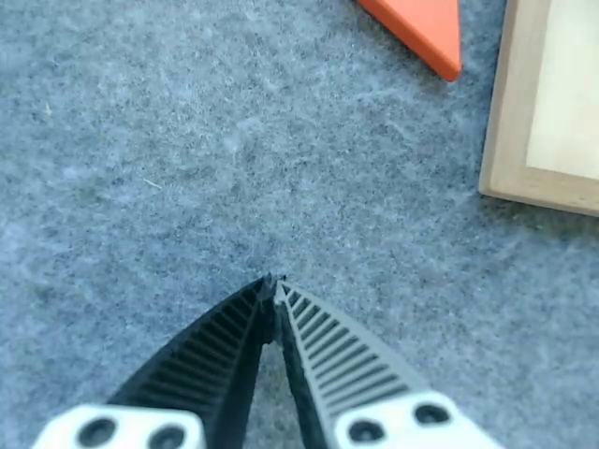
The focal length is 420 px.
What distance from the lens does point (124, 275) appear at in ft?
0.43

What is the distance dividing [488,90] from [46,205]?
0.468 feet

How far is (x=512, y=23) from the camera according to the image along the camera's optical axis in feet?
0.41

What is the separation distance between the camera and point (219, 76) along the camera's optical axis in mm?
134

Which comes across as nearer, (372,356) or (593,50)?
(372,356)

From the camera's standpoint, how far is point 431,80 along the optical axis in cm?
13.3

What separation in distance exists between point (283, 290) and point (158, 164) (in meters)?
0.06

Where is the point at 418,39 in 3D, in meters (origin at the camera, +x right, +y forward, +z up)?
(0.036, 0.126, 0.055)

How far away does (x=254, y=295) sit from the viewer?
117 millimetres

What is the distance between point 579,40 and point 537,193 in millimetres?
52

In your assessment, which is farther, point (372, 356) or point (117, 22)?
point (117, 22)

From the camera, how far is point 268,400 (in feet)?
0.42

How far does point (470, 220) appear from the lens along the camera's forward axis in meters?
0.13

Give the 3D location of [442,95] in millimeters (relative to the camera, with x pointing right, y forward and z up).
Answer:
(45, 133, 40)

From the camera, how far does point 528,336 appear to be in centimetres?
12.7

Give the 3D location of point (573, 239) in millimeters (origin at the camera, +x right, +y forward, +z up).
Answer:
(84, 129, -5)

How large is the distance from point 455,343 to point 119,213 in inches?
4.35

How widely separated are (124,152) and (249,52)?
50 mm

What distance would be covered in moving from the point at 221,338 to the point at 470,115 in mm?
100

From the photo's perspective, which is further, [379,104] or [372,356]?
[379,104]

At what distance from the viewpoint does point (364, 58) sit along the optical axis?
134 millimetres
